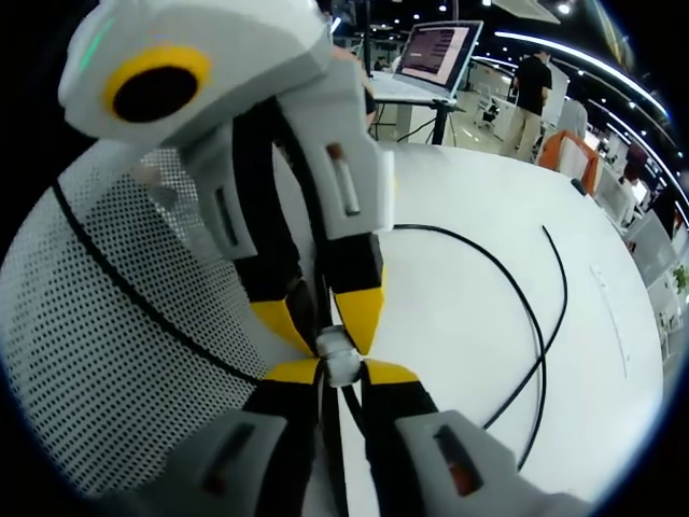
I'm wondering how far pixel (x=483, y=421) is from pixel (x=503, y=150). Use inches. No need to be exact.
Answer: About 117 in.
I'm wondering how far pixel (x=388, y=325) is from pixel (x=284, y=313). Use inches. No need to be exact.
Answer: About 6 in.
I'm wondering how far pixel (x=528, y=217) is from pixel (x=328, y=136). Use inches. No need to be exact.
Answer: About 19 in.
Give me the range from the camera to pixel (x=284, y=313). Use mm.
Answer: Pixel (x=284, y=313) sits about 101 mm away.
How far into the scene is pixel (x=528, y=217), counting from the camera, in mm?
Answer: The camera is 355 mm from pixel (x=528, y=217).
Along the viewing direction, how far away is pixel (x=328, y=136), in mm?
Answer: That's 67 mm.
